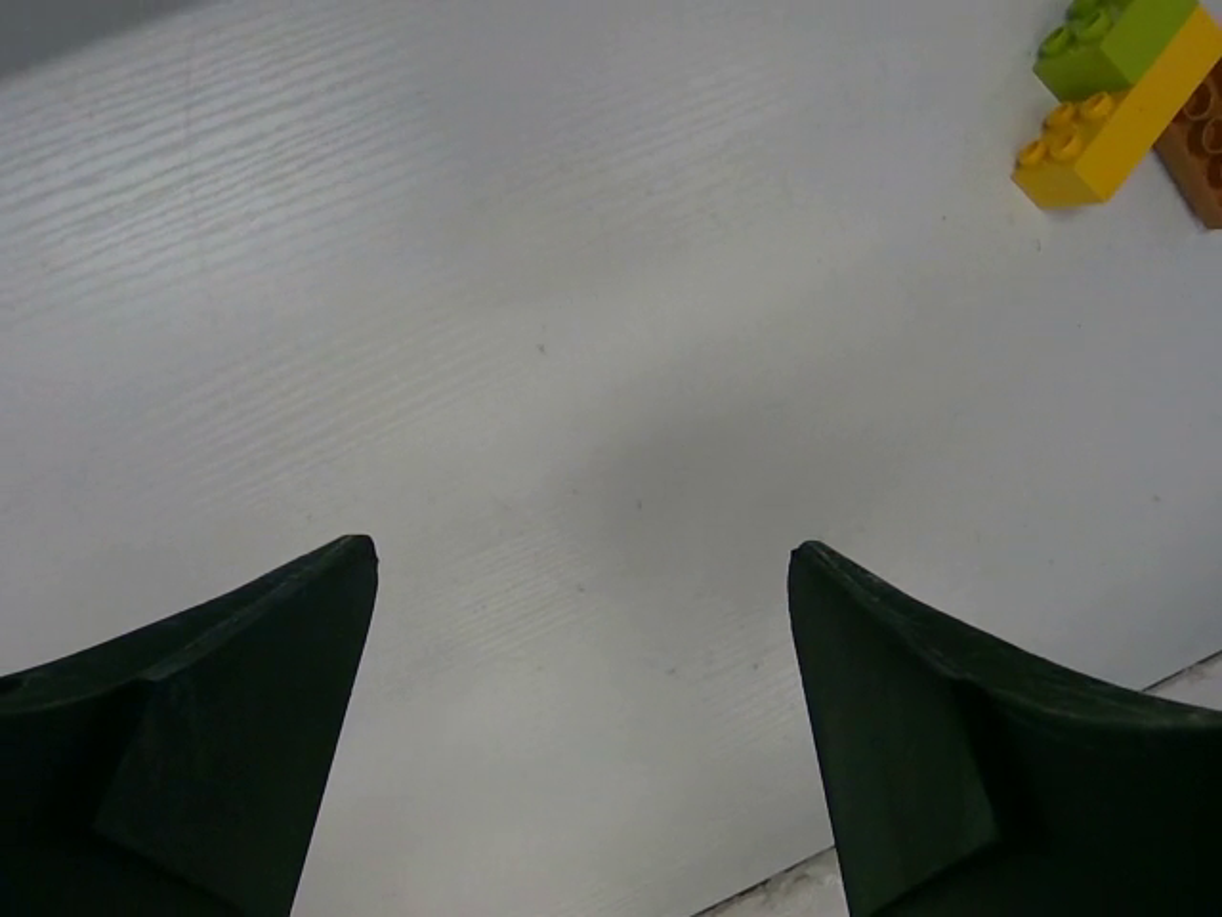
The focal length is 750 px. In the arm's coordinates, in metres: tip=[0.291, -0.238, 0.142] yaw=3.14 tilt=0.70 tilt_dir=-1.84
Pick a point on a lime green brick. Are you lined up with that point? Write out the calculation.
Lime green brick: pixel (1104, 46)
Spot straight below the gripper: (516, 448)
Offset right in the picture ≈ 0.189 m
Offset up in the picture ≈ 0.132 m
Picture right, in the arm's axes = (cos(yaw), sin(yaw)) = (cos(3.14), sin(3.14)) = (-1.000, 0.002)
Picture up, in the arm's axes = (-sin(yaw), cos(yaw)) = (-0.002, -1.000)
Move = offset right · picture right + offset up · picture up = 0.189 · (-1.000, 0.002) + 0.132 · (-0.002, -1.000) = (-0.189, -0.132) m
Goal = tip + move = (0.291, -0.238) + (-0.189, -0.132) = (0.102, -0.370) m
Distance to move = √((-0.189)² + (-0.132)²) = 0.231 m
Lined up (within 0.02 m)? 0.231 ≥ 0.02, so no
